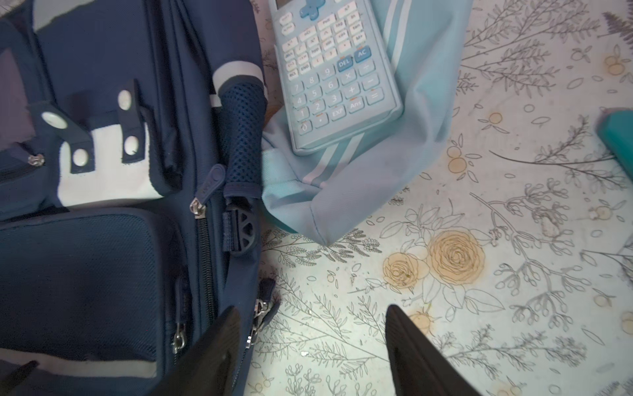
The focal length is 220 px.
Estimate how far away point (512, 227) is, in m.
0.161
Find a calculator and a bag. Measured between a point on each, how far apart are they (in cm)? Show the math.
Calculator: pixel (341, 96), depth ≈ 15.7 cm
Bag: pixel (130, 171), depth ≈ 17.0 cm
Offset in the image plane ≈ 16.7 cm
Depth offset = 17.0 - 15.7 = 1.3 cm
Total distance = sqrt(offset in the image plane^2 + depth offset^2) = sqrt(16.7^2 + 1.3^2) = 16.8 cm
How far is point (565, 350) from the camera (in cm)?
15.0
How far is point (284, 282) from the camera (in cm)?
19.6
